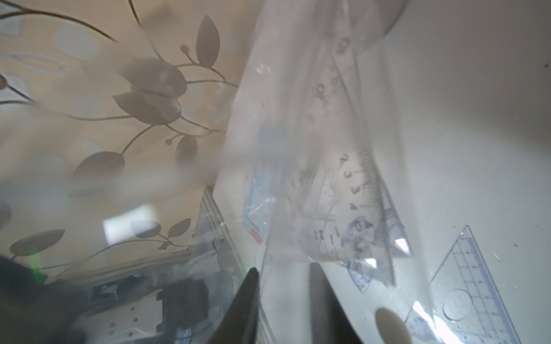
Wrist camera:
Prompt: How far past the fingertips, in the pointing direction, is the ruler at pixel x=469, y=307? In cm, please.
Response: 2.8

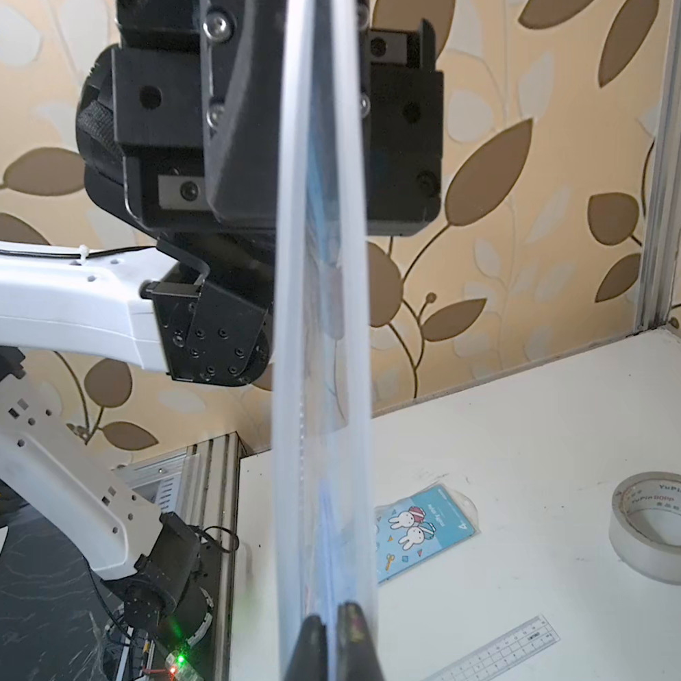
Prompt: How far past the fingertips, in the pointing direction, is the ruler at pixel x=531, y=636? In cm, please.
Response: 23.0

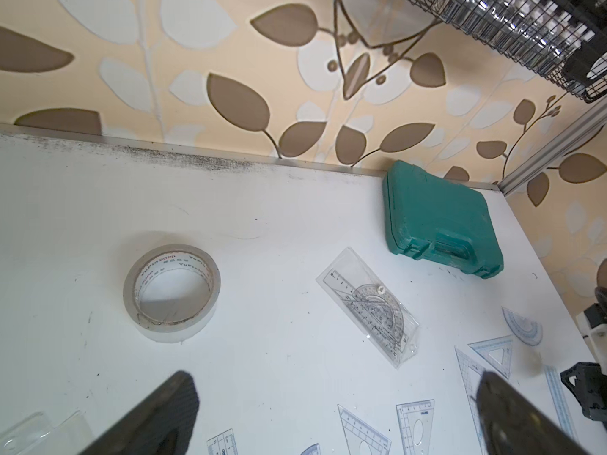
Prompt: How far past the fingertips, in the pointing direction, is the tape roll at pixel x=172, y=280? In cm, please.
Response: 23.0

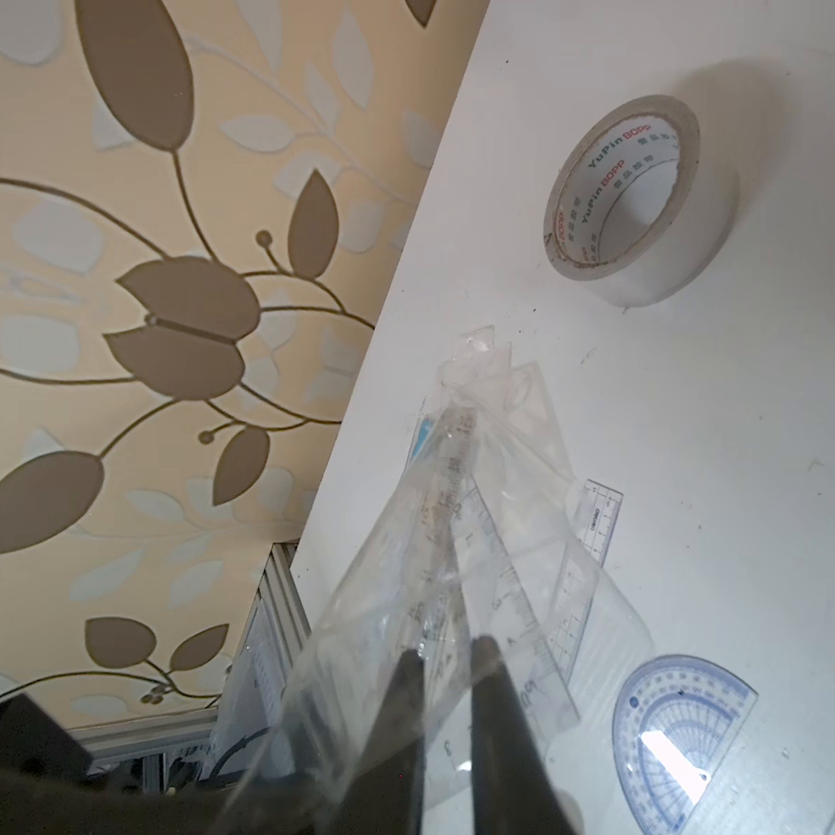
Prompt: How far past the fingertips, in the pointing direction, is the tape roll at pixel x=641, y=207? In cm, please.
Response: 26.0

